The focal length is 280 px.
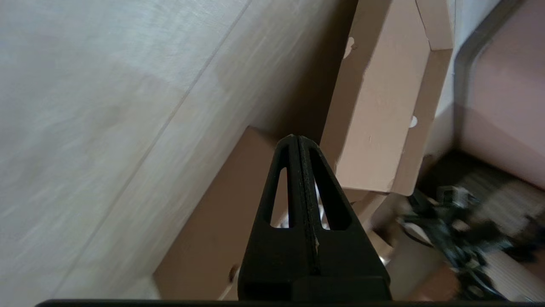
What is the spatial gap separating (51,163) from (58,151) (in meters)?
0.013

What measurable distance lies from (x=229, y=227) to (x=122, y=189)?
0.140m

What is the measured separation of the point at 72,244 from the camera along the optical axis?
0.316 metres

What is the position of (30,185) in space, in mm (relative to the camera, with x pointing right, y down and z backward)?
(-226, 26, -254)

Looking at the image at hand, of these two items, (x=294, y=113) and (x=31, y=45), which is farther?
(x=294, y=113)

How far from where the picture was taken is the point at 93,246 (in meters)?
0.336

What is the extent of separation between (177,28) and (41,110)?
0.442 ft

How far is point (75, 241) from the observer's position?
316mm

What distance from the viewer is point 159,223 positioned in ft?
1.264

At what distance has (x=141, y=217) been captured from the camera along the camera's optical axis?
359mm

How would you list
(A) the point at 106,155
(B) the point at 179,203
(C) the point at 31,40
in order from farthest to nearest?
(B) the point at 179,203 → (A) the point at 106,155 → (C) the point at 31,40

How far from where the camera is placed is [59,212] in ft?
0.937

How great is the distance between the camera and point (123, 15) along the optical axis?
22.5cm

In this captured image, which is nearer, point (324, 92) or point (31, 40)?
point (31, 40)

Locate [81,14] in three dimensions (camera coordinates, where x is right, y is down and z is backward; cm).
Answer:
(-14.6, -10.9, -20.9)

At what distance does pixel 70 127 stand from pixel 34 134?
0.025 metres

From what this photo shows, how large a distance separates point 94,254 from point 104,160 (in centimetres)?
14.0

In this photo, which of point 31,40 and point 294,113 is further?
point 294,113

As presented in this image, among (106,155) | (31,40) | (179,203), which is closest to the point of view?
(31,40)

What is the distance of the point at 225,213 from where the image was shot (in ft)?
1.252

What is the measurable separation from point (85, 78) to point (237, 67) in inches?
5.96

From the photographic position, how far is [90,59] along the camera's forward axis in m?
0.228

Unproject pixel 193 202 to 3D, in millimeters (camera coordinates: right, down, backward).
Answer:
(-117, 67, -408)
